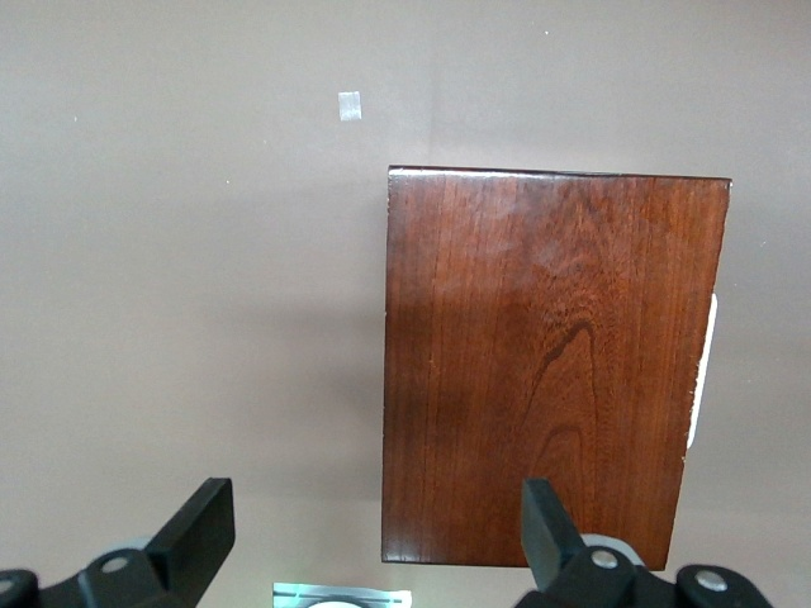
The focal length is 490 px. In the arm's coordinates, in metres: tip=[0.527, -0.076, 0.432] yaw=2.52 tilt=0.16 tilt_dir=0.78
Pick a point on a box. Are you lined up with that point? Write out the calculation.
Box: pixel (551, 367)
Going straight down, the gripper lands at: (404, 317)
Offset right in the image ~ 0.119 m
Offset up in the image ~ -0.044 m
Image right, in the arm's axes = (cos(yaw), sin(yaw)) = (cos(2.52), sin(2.52)) = (-0.813, 0.582)
Image up, in the arm's axes = (-sin(yaw), cos(yaw)) = (-0.582, -0.813)
Move = offset right * image right + offset up * image up = 0.119 * (-0.813, 0.582) + (-0.044) * (-0.582, -0.813) = (-0.071, 0.105) m
New position = tip + move = (0.527, -0.076) + (-0.071, 0.105) = (0.456, 0.029) m
Length of the move = sqrt((-0.071)**2 + 0.105**2) = 0.127 m
Lined up (within 0.02 m)? 0.127 >= 0.02, so no
